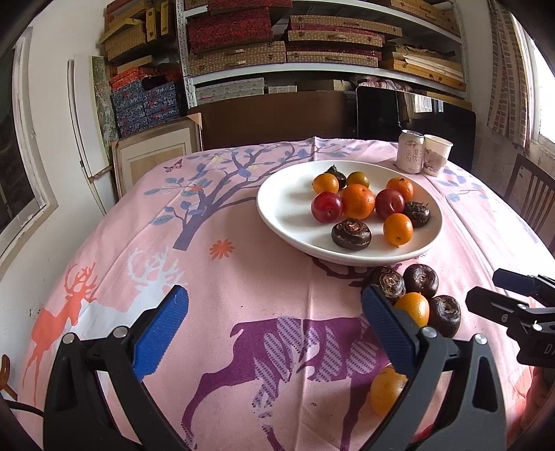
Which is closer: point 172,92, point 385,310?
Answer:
point 385,310
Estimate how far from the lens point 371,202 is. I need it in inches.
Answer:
9.4 in
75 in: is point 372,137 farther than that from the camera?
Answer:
no
